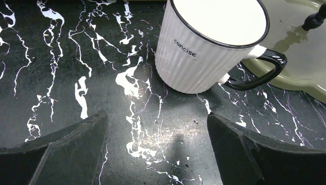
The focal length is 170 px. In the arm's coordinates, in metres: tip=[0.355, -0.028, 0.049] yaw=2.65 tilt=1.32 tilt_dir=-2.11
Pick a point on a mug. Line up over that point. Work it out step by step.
Mug: at (208, 50)
Going straight down, the gripper lands at: (151, 124)
Error right in the picture: about 0.032 m
Error up in the picture: about 0.036 m
Picture right, in the arm's axes = (cos(yaw), sin(yaw)) = (cos(2.65), sin(2.65)) = (-0.882, 0.472)
Picture up, in the arm's axes = (-sin(yaw), cos(yaw)) = (-0.472, -0.882)
Move = error right * picture right + error up * picture up = 0.032 * (-0.882, 0.472) + 0.036 * (-0.472, -0.882) = (-0.045, -0.017) m
Target = tip + move = (0.355, -0.028) + (-0.045, -0.017) = (0.310, -0.045) m
Length of the move = sqrt((-0.045)^2 + (-0.017)^2) = 0.048 m
Lined up to begin with (within 0.02 m)? 0.048 >= 0.02, so no
